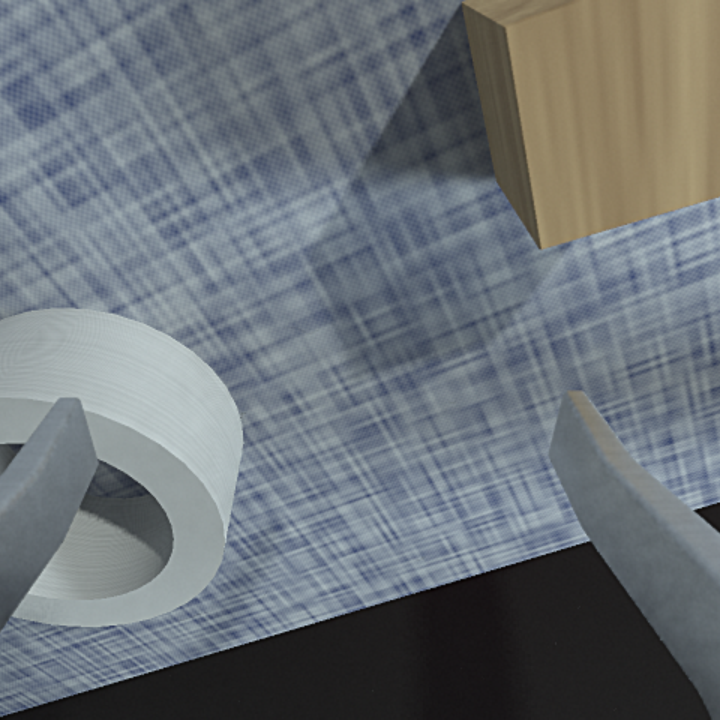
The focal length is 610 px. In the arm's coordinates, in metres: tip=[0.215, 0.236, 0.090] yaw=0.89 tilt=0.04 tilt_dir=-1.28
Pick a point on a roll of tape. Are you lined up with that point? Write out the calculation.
Roll of tape: at (132, 428)
Going straight down, the gripper lands at: (330, 248)
Error right in the image ≈ -0.056 m
Error up in the image ≈ -0.034 m
Image right, in the arm's axes = (cos(yaw), sin(yaw)) = (cos(0.89), sin(0.89)) = (0.629, 0.777)
Image up, in the arm's axes = (-sin(yaw), cos(yaw)) = (-0.777, 0.629)
Move = error right × image right + error up × image up = -0.056 × (0.629, 0.777) + (-0.034) × (-0.777, 0.629) = (-0.009, -0.065) m
Target = tip + move = (0.215, 0.236) + (-0.009, -0.065) = (0.206, 0.171) m
Distance to move = √((-0.009)² + (-0.065)²) = 0.066 m
Lined up (within 0.02 m)? 0.066 ≥ 0.02, so no
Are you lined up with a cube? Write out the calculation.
Cube: at (618, 105)
Going straight down, the gripper lands at: (330, 248)
Error right in the image ≈ 0.060 m
Error up in the image ≈ 0.055 m
Image right, in the arm's axes = (cos(yaw), sin(yaw)) = (cos(0.89), sin(0.89)) = (0.629, 0.777)
Image up, in the arm's axes = (-sin(yaw), cos(yaw)) = (-0.777, 0.629)
Move = error right × image right + error up × image up = 0.060 × (0.629, 0.777) + 0.055 × (-0.777, 0.629) = (-0.005, 0.081) m
Target = tip + move = (0.215, 0.236) + (-0.005, 0.081) = (0.210, 0.317) m
Distance to move = √((-0.005)² + 0.081²) = 0.081 m
Lined up (within 0.02 m)? 0.081 ≥ 0.02, so no
